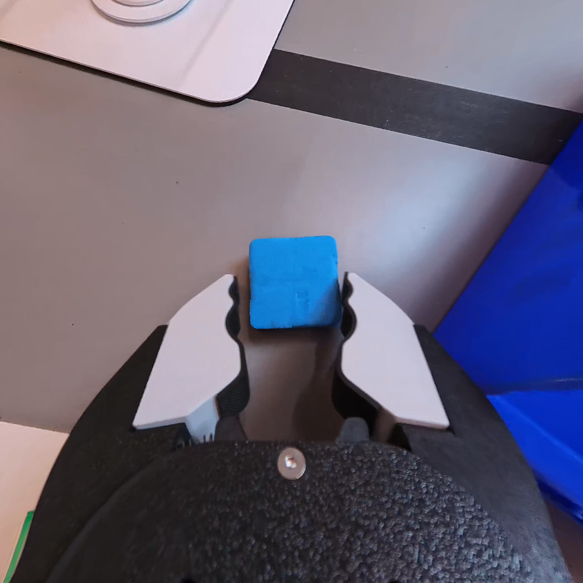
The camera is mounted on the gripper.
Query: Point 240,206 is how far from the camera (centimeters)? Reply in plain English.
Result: Depth: 16.3 centimeters.
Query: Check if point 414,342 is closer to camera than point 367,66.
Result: yes
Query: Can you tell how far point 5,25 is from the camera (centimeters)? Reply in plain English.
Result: Roughly 18.4 centimeters from the viewpoint.
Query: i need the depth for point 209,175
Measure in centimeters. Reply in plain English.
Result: Looks like 16.7 centimeters.
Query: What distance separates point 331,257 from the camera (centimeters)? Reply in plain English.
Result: It's about 13.4 centimeters away.
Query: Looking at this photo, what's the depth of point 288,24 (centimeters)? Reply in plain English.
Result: Approximately 18.9 centimeters.
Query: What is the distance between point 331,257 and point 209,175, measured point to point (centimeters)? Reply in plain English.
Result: About 10.4 centimeters apart.
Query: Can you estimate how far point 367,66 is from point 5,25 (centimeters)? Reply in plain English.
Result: Just about 27.4 centimeters.
